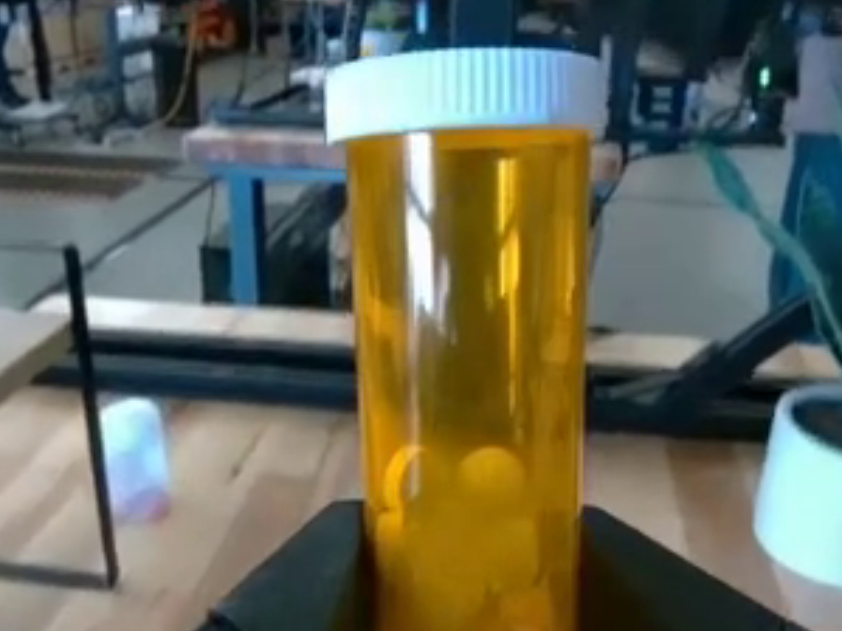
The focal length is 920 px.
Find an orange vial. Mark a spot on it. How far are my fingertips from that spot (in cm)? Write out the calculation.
Where the fingertips would meet: pixel (482, 550), depth ≈ 11.0 cm
Orange vial: pixel (468, 125), depth ≈ 8.6 cm
Forward = object depth - fingertip depth = 8.6 - 11.0 = -2.4 cm
Right of the fingertips ≈ -0.3 cm
Down from the fingertips ≈ -4.4 cm
Total distance = √(forward² + right² + down²) = √((-2.4)² + (-0.3)² + (-4.4)²) = 5.0 cm
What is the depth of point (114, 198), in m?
4.017
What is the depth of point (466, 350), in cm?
8.9
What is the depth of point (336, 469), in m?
0.588
